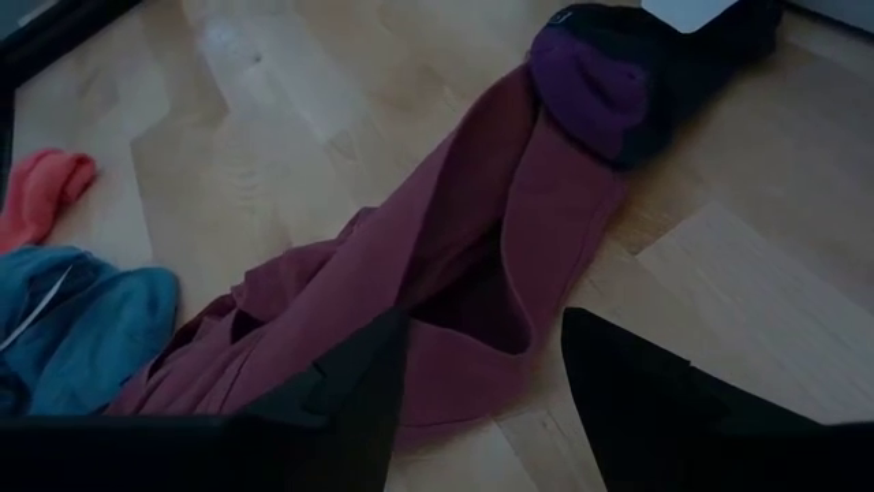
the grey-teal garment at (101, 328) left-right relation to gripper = left
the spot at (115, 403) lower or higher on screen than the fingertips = lower
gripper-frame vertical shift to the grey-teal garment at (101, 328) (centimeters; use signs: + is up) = -7.0
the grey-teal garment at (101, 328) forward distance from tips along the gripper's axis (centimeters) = 11.4
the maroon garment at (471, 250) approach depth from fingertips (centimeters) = 6.8
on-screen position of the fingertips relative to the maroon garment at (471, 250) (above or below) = below
